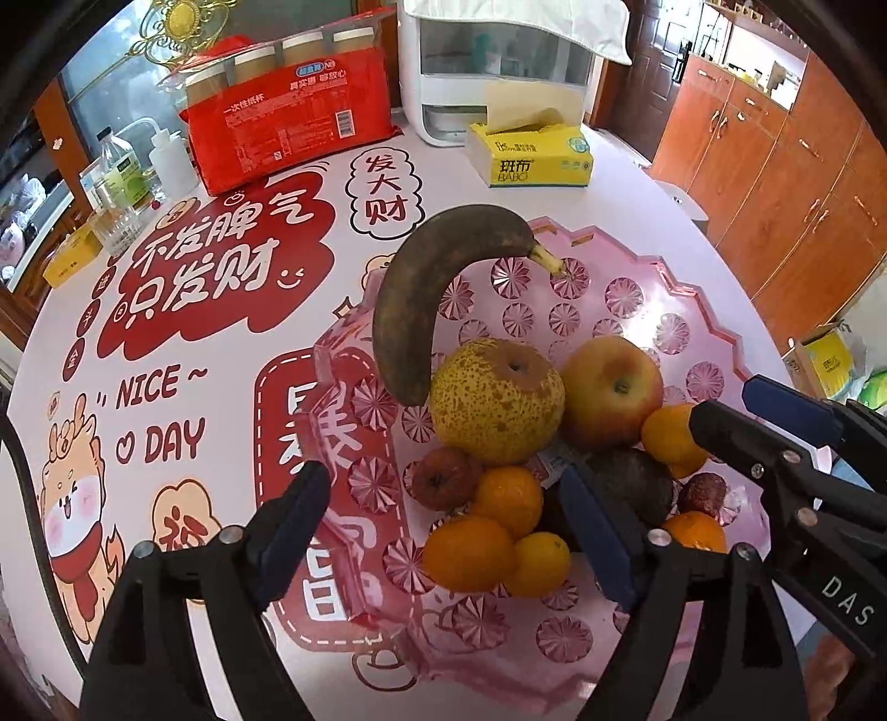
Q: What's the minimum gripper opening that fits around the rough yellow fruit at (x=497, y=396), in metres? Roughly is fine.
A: 0.07 metres
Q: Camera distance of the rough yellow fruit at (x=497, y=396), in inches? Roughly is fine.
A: About 6 inches.
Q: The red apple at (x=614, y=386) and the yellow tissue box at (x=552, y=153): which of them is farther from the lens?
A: The yellow tissue box is the more distant one.
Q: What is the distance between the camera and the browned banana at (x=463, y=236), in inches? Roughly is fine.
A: 7 inches, roughly.
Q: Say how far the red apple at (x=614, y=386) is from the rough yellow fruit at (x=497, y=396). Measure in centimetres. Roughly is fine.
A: 7 centimetres or so.
